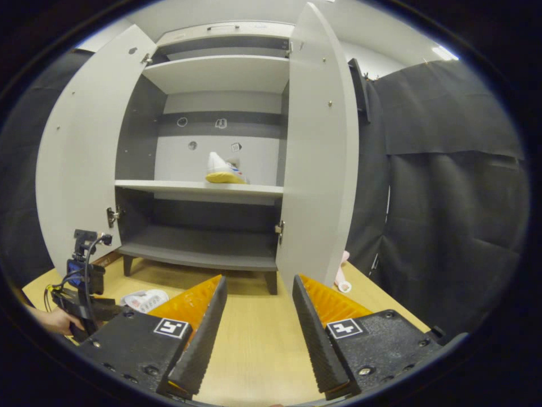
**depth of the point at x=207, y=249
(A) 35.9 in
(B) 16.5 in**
B

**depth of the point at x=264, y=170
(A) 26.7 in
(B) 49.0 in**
A

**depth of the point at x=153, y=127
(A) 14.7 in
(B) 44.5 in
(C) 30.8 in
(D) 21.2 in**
D

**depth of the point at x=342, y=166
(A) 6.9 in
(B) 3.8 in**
A

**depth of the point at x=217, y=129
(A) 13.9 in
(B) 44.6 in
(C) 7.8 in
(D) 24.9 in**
D

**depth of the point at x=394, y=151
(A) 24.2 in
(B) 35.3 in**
B

